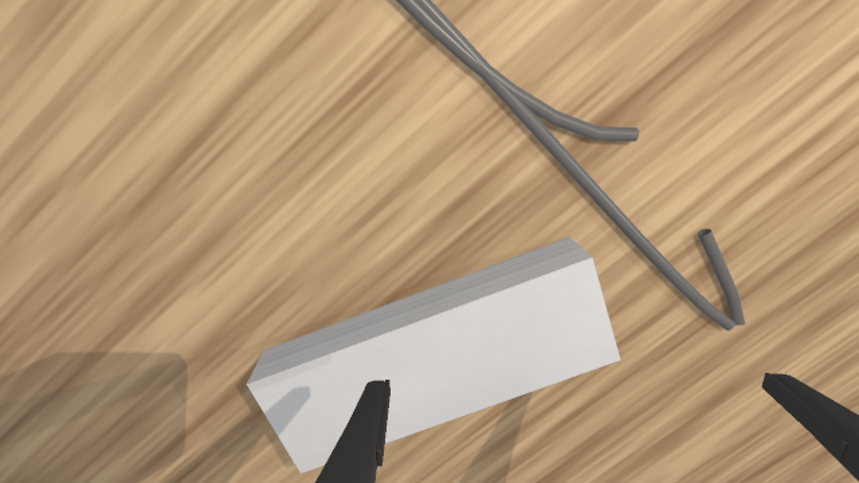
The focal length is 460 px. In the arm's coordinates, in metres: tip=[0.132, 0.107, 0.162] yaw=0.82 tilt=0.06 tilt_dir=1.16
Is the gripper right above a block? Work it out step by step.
Block: pixel (440, 350)
Where the gripper would land: (496, 251)
Offset right in the picture ≈ -0.027 m
Offset up in the picture ≈ -0.032 m
Picture right, in the arm's axes = (cos(yaw), sin(yaw)) = (cos(0.82), sin(0.82)) = (0.682, 0.731)
Picture up, in the arm's axes = (-sin(yaw), cos(yaw)) = (-0.731, 0.682)
Move = offset right · picture right + offset up · picture up = -0.027 · (0.682, 0.731) + (-0.032) · (-0.731, 0.682) = (0.005, -0.042) m
Goal = tip + move = (0.132, 0.107) + (0.005, -0.042) = (0.137, 0.065) m
Distance to move = √(0.005² + (-0.042)²) = 0.042 m
Lined up (within 0.02 m)? 0.042 ≥ 0.02, so no
